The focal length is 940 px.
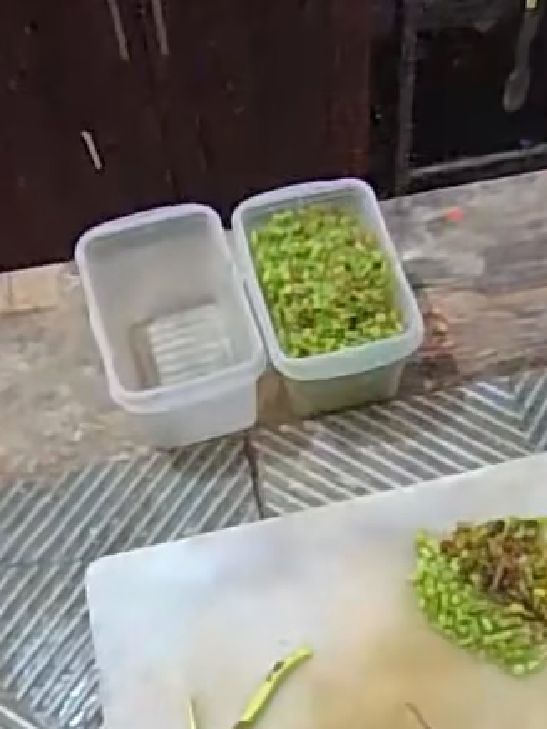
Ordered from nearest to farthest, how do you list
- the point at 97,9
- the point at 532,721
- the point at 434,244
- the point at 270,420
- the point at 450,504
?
the point at 532,721, the point at 450,504, the point at 270,420, the point at 434,244, the point at 97,9

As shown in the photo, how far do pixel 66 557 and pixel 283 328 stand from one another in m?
0.221

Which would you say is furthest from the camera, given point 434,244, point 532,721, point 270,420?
point 434,244

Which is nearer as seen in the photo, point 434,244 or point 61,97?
point 434,244

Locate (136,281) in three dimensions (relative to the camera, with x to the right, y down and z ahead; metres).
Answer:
(-0.108, -0.064, 0.770)

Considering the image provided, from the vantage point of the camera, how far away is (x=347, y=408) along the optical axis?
0.705 meters

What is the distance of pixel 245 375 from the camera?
0.648 metres

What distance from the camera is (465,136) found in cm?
160.3

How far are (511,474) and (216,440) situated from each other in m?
0.217

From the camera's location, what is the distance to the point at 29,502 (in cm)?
68.5

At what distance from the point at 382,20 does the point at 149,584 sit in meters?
1.051

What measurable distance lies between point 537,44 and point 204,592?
3.700 ft

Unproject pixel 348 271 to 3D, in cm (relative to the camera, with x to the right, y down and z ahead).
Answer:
(5.3, -6.3, 66.3)

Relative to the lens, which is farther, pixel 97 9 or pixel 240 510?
pixel 97 9

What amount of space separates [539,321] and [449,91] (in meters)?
0.888

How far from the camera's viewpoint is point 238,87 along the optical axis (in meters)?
1.416

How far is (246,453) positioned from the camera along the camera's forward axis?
0.693 m

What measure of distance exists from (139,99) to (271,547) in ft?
3.149

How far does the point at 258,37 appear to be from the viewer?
4.519 feet

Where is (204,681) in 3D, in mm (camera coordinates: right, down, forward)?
(-45, 204, 592)

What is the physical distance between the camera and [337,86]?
1471mm

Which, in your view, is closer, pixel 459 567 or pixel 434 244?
pixel 459 567

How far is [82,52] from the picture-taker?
1.409 meters
